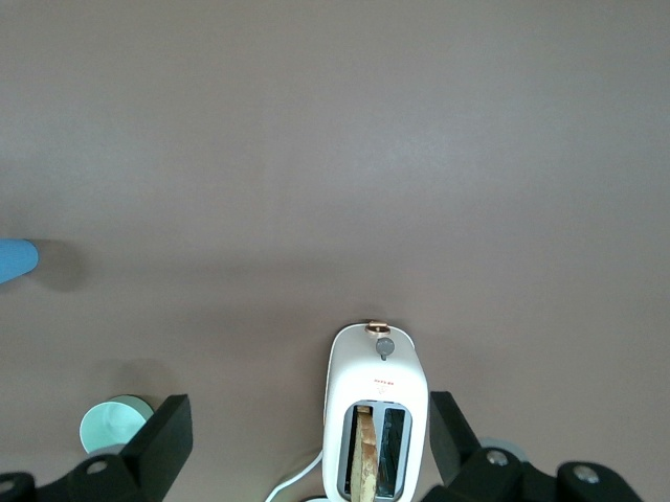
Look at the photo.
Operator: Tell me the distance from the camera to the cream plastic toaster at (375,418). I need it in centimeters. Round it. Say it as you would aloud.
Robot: Fifty-three centimetres.
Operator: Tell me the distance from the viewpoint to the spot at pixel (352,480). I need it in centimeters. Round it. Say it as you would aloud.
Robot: Fifty-four centimetres.
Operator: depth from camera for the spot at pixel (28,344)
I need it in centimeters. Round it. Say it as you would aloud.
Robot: Seventy centimetres.
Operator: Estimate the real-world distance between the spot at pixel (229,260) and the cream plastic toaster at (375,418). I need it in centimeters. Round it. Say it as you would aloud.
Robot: Thirty-three centimetres.
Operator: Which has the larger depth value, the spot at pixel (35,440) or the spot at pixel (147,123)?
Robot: The spot at pixel (35,440).
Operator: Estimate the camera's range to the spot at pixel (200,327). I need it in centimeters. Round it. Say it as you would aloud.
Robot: Sixty-eight centimetres.
